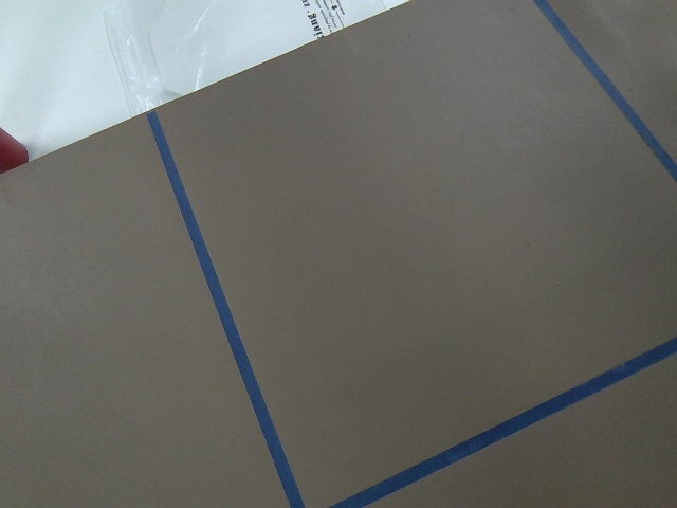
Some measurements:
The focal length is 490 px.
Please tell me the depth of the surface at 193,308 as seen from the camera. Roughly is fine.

The depth is 42 cm.

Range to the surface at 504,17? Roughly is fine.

Roughly 49 cm.

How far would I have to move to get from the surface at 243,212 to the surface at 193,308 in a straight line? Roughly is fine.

Approximately 10 cm.

